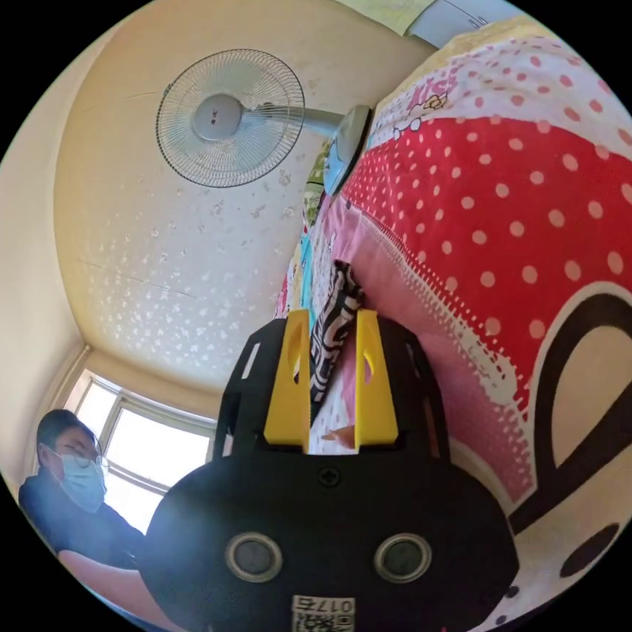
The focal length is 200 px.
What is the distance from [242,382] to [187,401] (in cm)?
228.9

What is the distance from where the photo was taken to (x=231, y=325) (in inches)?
54.48

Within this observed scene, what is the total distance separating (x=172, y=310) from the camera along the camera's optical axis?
1286mm

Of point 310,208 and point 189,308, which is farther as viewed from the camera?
point 189,308

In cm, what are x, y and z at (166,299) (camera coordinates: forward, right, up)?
(122.0, -105.2, 12.0)

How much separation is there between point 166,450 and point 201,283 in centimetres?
177.1

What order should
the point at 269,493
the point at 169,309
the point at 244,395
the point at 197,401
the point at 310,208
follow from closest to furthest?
the point at 269,493, the point at 244,395, the point at 310,208, the point at 169,309, the point at 197,401

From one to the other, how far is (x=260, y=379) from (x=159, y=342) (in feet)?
6.412

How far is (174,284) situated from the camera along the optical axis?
1152mm

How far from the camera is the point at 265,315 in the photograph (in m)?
1.333

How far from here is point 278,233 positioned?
100.6 centimetres

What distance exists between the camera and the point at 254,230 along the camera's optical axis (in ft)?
3.248

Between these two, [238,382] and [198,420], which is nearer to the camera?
[238,382]

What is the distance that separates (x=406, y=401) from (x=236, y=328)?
1.463m

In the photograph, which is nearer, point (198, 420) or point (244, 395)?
point (244, 395)

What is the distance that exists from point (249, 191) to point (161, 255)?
686 mm

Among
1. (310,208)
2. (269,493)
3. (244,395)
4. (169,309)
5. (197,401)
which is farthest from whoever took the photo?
(197,401)

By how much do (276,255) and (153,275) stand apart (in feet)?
2.829

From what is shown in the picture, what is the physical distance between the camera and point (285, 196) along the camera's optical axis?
89.0 cm

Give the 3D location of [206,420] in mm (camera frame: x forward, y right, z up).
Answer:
(1803, -1149, -1065)

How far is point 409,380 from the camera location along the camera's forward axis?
7.3 centimetres

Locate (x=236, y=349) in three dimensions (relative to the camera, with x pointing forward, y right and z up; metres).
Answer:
(1.539, -0.628, -0.260)

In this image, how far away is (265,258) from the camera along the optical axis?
1.090 metres
